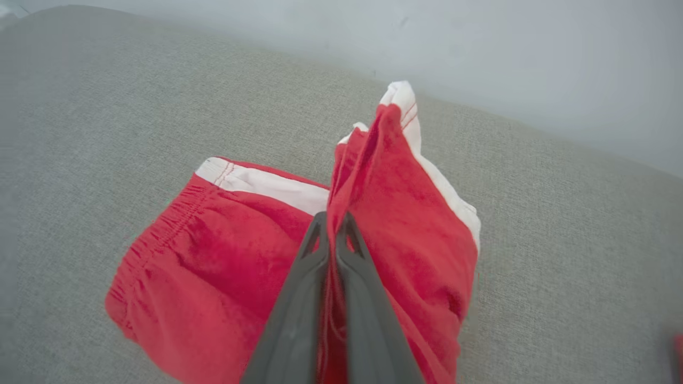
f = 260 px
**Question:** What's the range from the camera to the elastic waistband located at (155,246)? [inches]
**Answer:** 5.9 in

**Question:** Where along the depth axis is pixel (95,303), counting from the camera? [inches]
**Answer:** 6.9 in

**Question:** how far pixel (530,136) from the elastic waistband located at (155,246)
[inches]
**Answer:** 13.6 in

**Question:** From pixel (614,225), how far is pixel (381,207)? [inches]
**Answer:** 9.1 in

